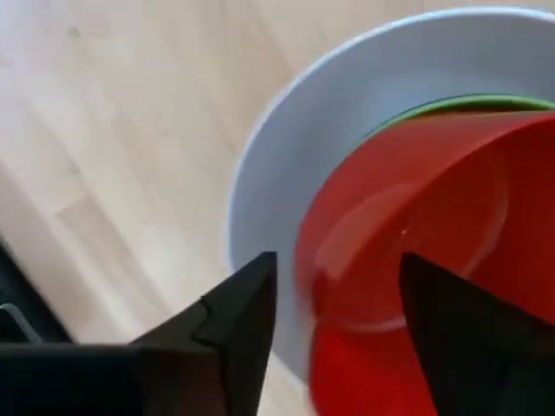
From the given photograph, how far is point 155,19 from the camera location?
0.597 feet

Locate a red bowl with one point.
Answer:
(471, 208)

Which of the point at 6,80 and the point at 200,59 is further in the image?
the point at 6,80

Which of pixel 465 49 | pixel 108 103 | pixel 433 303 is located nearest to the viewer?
pixel 433 303

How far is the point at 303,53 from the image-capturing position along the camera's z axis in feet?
0.55

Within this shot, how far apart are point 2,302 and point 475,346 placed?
29.5cm

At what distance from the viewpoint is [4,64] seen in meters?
0.22

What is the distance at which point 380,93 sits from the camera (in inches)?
6.21

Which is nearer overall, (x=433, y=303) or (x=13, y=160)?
(x=433, y=303)

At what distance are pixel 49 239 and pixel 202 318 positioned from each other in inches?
8.94

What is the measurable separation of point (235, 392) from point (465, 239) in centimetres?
13.4

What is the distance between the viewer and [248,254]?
179 mm

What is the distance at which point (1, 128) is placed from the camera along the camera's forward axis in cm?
23.2

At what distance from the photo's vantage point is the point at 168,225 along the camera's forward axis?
22.1cm

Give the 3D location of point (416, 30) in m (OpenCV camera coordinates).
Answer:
(0.054, -0.069, 0.141)

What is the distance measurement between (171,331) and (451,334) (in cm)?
5.4

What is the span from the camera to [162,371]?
1.57 inches

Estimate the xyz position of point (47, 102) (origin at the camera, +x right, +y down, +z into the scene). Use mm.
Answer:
(-126, -58, 216)
